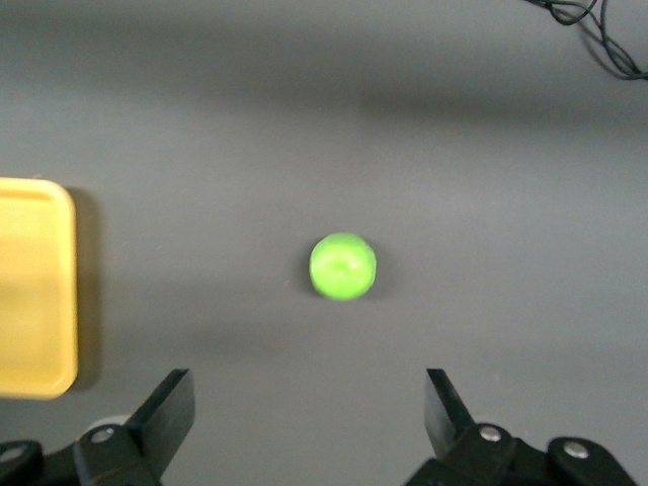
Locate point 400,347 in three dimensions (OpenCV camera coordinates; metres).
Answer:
(0.093, 0.130, 0.492)

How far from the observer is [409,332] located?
48.9 cm

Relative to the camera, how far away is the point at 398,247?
1.559 feet

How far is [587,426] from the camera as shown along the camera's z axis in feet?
1.649

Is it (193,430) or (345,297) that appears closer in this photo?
(345,297)

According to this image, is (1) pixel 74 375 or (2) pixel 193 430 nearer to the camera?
(1) pixel 74 375

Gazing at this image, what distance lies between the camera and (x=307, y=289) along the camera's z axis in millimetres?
483

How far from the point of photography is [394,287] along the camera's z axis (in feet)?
1.580

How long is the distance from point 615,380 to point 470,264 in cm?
24.3

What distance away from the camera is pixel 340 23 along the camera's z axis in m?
0.444

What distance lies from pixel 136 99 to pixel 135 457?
1.512ft

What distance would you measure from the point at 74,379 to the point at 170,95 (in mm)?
379

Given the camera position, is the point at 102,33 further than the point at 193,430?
No

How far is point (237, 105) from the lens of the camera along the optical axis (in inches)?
17.96

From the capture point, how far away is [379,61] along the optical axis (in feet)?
1.471

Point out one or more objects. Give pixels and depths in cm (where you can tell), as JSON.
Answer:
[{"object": "apple", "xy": [342, 264], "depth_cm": 41.0}, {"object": "cable", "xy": [598, 36]}]

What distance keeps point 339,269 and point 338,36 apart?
26.6 cm

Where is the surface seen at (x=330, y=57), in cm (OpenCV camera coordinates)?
(0.5, -21.5, 44.8)
